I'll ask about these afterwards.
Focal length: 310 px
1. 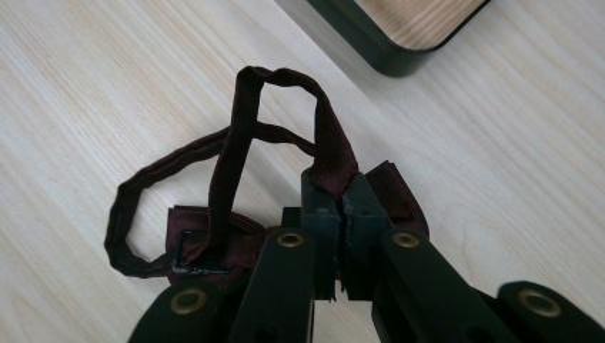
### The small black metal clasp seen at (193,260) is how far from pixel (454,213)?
roughly 132 mm

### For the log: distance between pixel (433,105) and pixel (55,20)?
roughly 215 mm

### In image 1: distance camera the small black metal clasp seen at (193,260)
roughly 141 mm

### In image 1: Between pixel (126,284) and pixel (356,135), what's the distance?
roughly 141 mm

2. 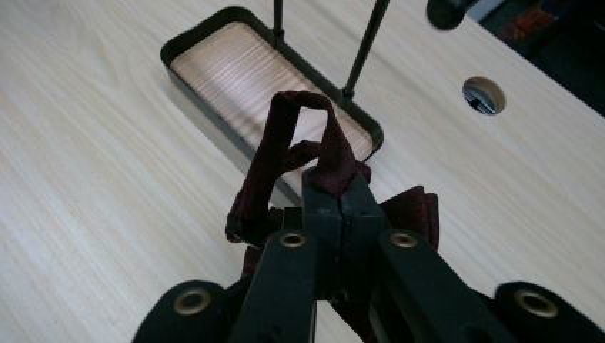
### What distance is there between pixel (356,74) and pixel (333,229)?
roughly 201 mm

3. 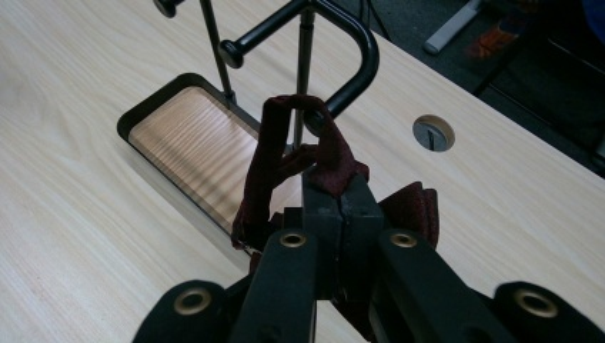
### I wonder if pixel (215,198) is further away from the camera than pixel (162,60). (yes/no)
no

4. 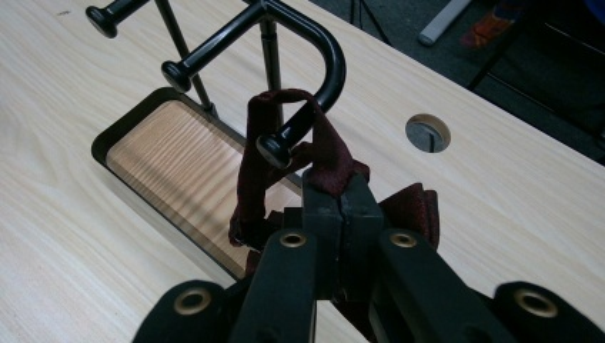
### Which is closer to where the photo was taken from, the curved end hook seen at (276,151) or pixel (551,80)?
the curved end hook seen at (276,151)

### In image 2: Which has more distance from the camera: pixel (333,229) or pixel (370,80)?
pixel (370,80)

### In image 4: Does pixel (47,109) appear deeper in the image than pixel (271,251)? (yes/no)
yes

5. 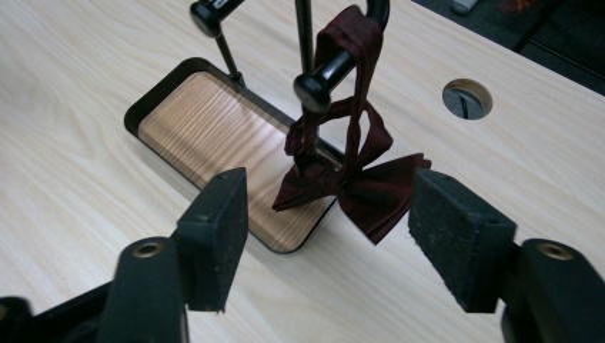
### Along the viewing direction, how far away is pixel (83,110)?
roughly 322 mm

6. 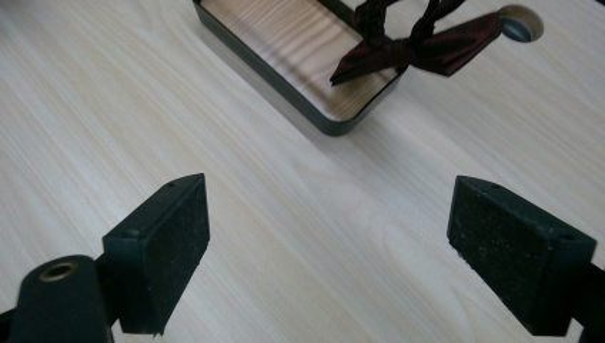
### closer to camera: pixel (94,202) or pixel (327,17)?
pixel (94,202)

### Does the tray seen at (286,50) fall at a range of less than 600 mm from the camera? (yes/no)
yes

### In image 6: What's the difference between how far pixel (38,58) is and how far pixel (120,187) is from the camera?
roughly 40 mm

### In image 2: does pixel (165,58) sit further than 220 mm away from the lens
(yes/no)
yes

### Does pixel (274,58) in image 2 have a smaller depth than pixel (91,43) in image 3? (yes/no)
yes

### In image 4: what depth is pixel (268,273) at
roughly 61 mm

